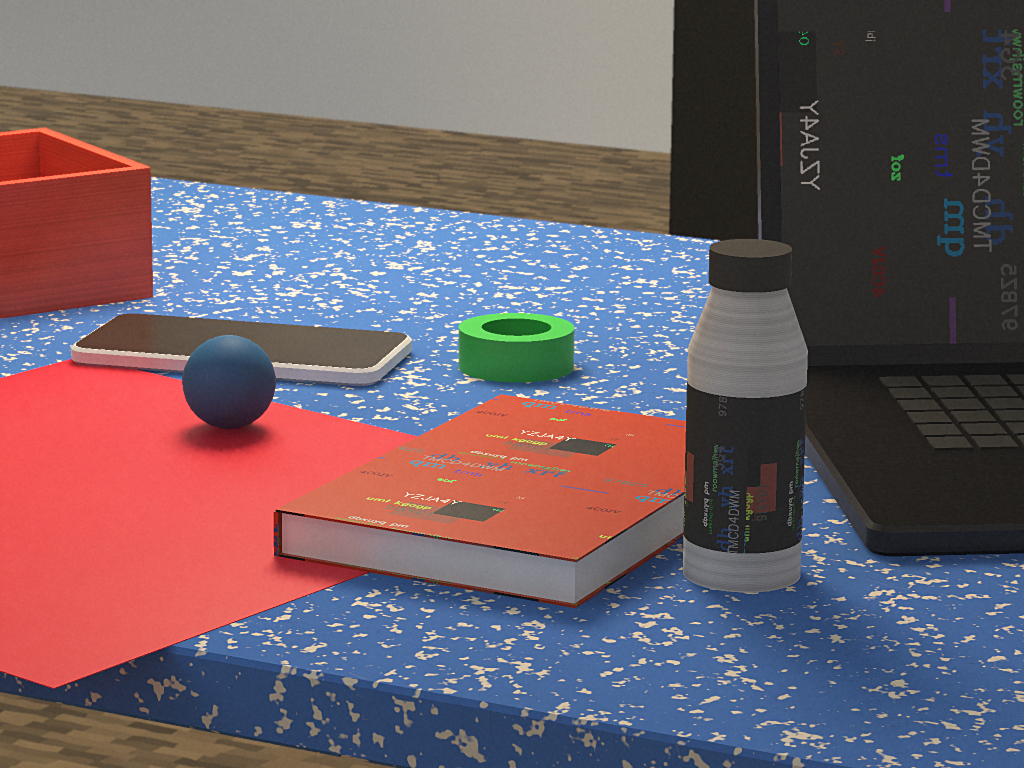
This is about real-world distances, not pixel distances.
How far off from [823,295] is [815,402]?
76mm

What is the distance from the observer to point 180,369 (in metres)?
1.51

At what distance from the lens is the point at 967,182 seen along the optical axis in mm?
1494

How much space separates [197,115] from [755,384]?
544.1 centimetres

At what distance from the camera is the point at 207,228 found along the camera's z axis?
180.1 cm

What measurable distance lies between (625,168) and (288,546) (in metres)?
4.88

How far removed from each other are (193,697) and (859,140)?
18.68 inches

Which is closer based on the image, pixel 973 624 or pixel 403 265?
pixel 973 624

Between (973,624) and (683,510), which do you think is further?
(683,510)

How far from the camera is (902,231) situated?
4.892ft

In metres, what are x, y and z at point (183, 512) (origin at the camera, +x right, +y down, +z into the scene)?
(-0.129, 0.050, 1.310)

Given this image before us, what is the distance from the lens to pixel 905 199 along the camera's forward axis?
149.1cm

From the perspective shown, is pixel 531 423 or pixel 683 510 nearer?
pixel 683 510

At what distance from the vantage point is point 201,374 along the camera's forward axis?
1405 mm

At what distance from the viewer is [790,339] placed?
3.959 ft

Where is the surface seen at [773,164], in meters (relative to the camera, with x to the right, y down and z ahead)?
(0.116, -0.098, 1.486)

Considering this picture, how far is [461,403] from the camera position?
1.47m
